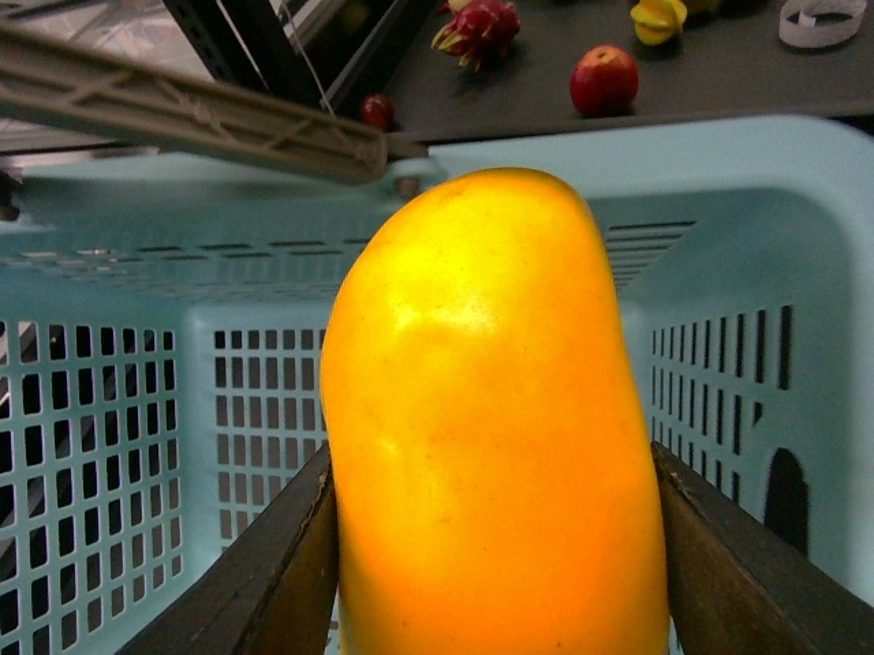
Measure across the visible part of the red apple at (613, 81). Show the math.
Physical span ≈ 9.0 cm
Edges: (570, 81), (638, 81)
Span in pixels = 638 − 570 = 68 px
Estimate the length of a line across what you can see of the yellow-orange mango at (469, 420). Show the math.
Physical span ≈ 4.9 cm
Edges: (326, 432), (640, 406)
Span in pixels = √((640 − 326)² + (432 − 406)²) = 315 px
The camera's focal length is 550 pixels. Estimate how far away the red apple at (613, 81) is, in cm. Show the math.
Distance = focal length × physical span ÷ span in pixels = 550 × 9.0 ÷ 68 = 72.8 cm
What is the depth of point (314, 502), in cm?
7.9
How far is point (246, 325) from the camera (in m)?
0.382
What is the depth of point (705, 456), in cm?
24.1
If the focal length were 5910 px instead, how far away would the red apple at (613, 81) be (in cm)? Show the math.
Distance = focal length × physical span ÷ span in pixels = 5910 × 9.0 ÷ 68 = 782.2 cm
